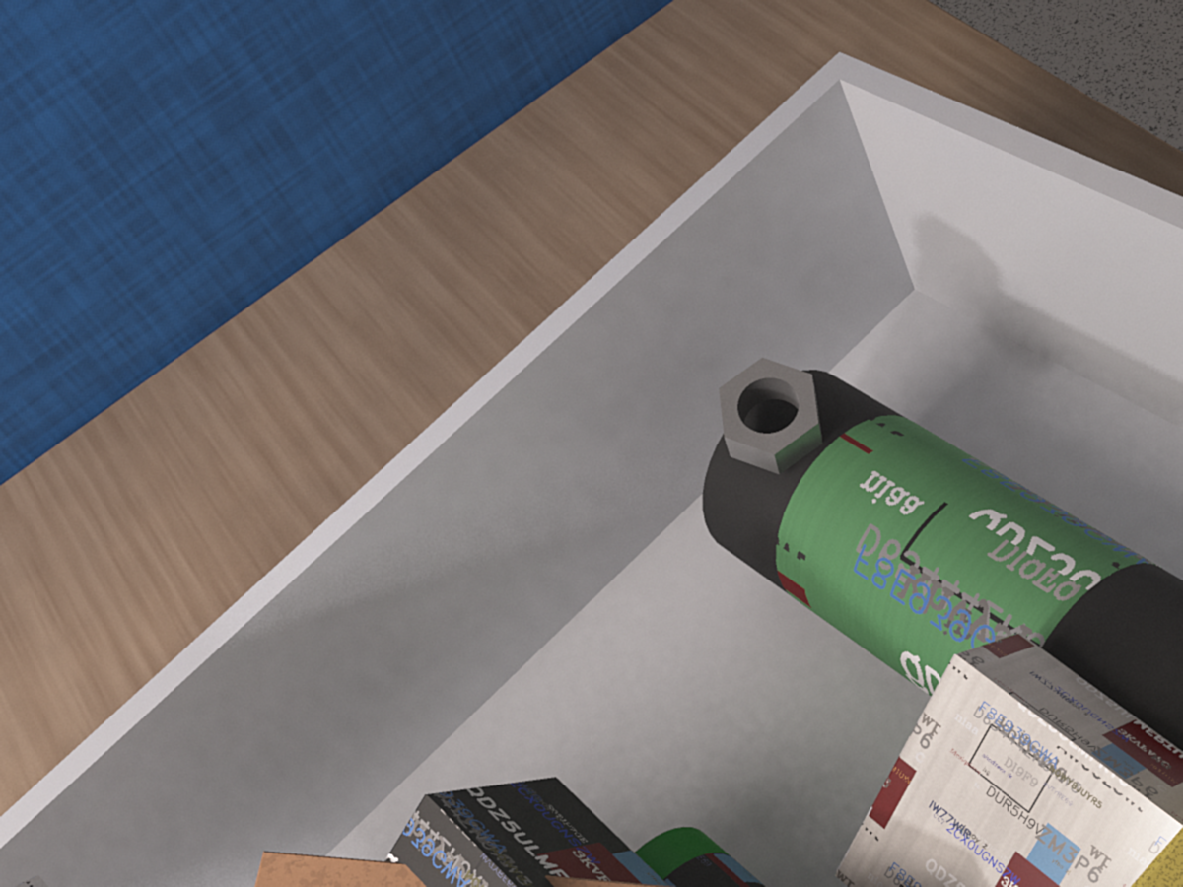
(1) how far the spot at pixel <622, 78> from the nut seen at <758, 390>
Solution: About 13.5 inches.
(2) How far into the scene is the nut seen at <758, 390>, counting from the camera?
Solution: It's about 26.2 inches away.
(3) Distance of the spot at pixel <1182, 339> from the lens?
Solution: Estimated at 25.9 inches.
